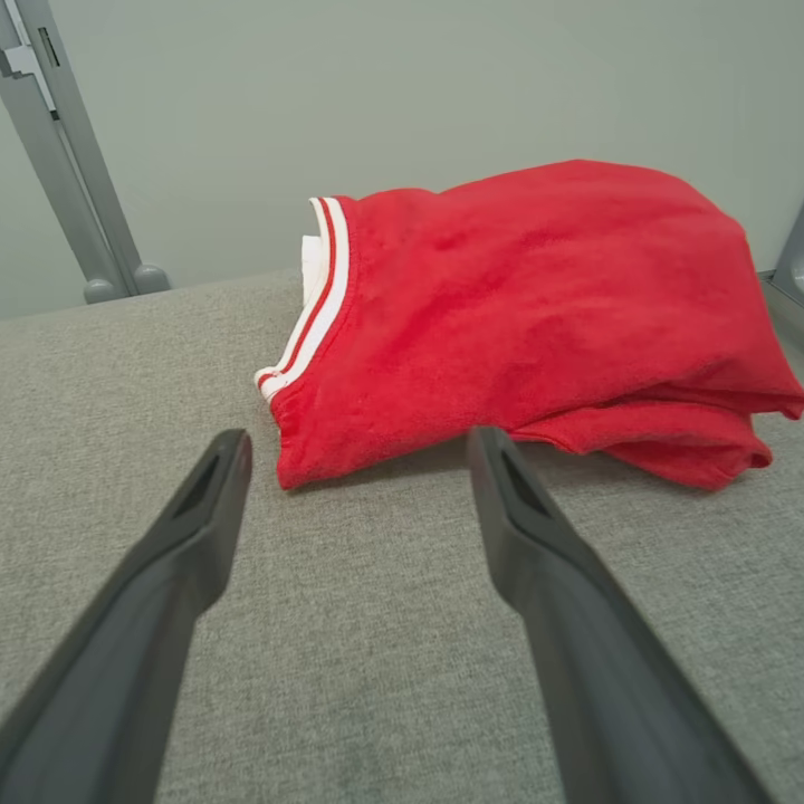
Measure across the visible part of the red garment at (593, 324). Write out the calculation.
Actual span ≈ 18.2 cm
Edges: (298, 323), (771, 326)
Span in pixels = √((771 − 298)² + (326 − 323)²) = 473 px
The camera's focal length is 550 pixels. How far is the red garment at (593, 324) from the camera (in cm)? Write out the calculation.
Depth = focal length × actual span / span in pixels = 550 × 18.2 / 473 = 21.2 cm
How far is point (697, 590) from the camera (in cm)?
17.7
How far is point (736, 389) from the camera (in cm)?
18.6
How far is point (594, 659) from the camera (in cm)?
6.5
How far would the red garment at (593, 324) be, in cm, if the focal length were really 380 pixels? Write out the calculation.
Depth = focal length × actual span / span in pixels = 380 × 18.2 / 473 = 14.6 cm
